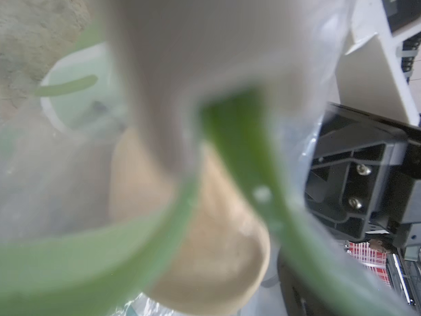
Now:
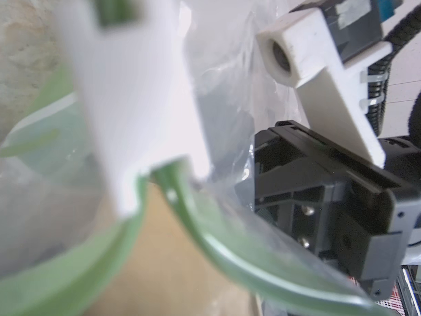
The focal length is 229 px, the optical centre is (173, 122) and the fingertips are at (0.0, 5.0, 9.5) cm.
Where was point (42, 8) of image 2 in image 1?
out of view
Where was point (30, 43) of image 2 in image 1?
out of view
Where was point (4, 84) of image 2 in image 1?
[15, 18]
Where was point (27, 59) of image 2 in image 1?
out of view
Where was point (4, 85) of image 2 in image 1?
[15, 19]
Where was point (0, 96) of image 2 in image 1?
[12, 29]
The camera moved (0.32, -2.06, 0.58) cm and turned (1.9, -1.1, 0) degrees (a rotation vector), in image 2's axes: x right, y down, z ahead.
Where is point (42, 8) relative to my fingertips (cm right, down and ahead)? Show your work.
Match in image 1: out of view, so can't triangulate
Depth by eye ≈ 9.4 cm
Right of the camera ≈ -5.4 cm
Down from the camera ≈ -4.4 cm
Offset = (right, down, depth) − fingertips = (-5.4, -4.4, 9.4) − (0.0, 5.0, 9.5) = (-5.4, -9.4, -0.1) cm
Would closing now pinch that exact spot? no
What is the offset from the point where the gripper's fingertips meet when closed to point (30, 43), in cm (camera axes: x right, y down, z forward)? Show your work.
Match in image 1: out of view, so can't triangulate
Depth by eye ≈ 9.0 cm
Right of the camera ≈ -5.6 cm
Down from the camera ≈ -2.9 cm
Offset = (right, down, depth) − fingertips = (-5.6, -2.9, 9.0) − (0.0, 5.0, 9.5) = (-5.6, -7.9, -0.5) cm
Would closing now pinch that exact spot? no
